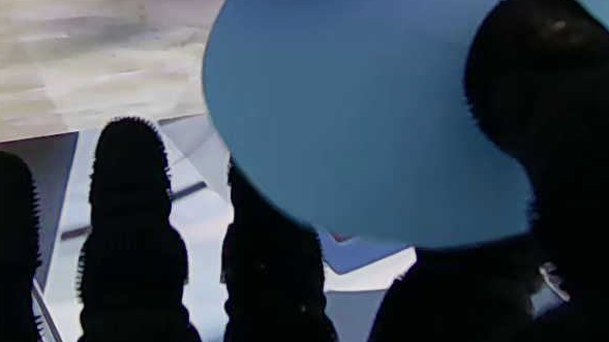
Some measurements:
With the point at (50,32) set to zero depth, the point at (204,122) sits at 29.3 cm.
In camera coordinates, the point at (22,23) has a depth of 13.6 cm.
The z-distance from the camera to the point at (25,83) is 19.7 cm.
The point at (333,252) and the point at (5,76) differ in depth, and the closer of them is the point at (5,76).
The point at (100,60) has a depth from the camera of 18.8 cm.
As the crow flies, the point at (50,32) to the point at (204,122) is 29.3 cm.
